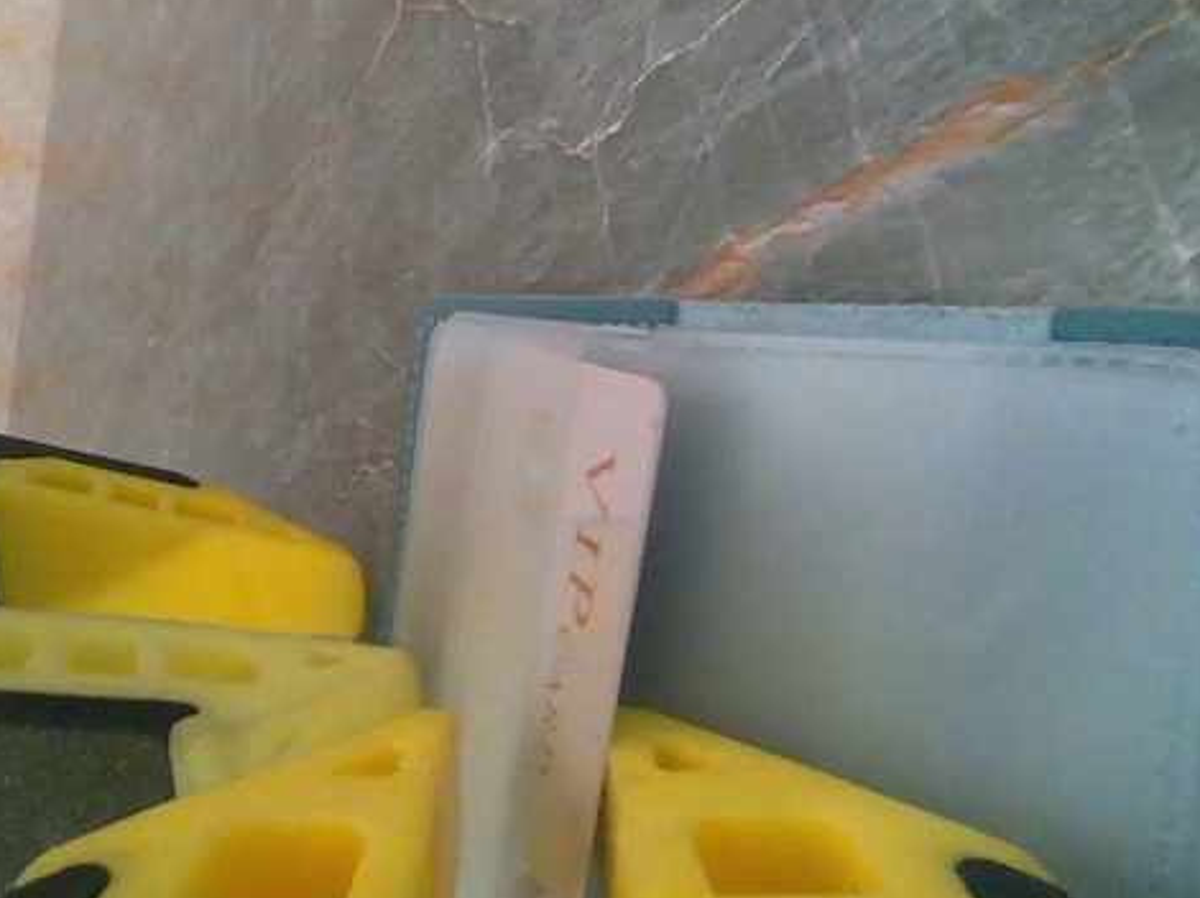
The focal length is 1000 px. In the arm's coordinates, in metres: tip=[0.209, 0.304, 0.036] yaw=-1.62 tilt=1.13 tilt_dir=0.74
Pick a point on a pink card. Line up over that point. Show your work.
Pink card: pixel (565, 544)
Where the gripper would land: (713, 738)
Gap right in the picture ≈ 0.017 m, ignoring height (the point only appears left of the landing spot because of the viewpoint)
Gap up in the picture ≈ 0.018 m
Picture right, in the arm's axes = (cos(yaw), sin(yaw)) = (cos(-1.62), sin(-1.62)) = (-0.049, -0.999)
Picture up, in the arm's axes = (-sin(yaw), cos(yaw)) = (0.999, -0.049)
Move = gap right × picture right + gap up × picture up = 0.017 × (-0.049, -0.999) + 0.018 × (0.999, -0.049) = (0.017, -0.018) m
New position = tip + move = (0.209, 0.304) + (0.017, -0.018) = (0.226, 0.286) m
Distance to move = √(0.017² + (-0.018)²) = 0.025 m
Lined up before the move (within 0.02 m)? 0.025 ≥ 0.02, so no
